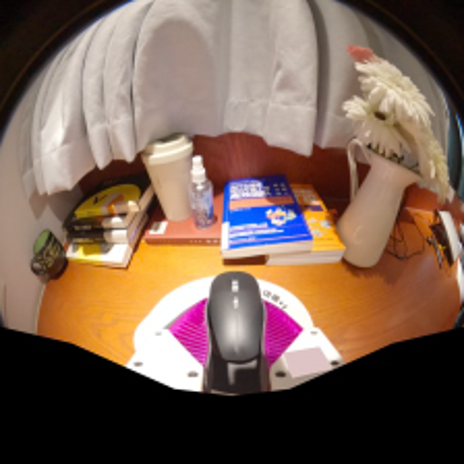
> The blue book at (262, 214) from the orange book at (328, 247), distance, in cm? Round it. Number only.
13
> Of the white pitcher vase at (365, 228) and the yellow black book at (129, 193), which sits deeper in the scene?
yellow black book
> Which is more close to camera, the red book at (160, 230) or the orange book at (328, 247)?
orange book
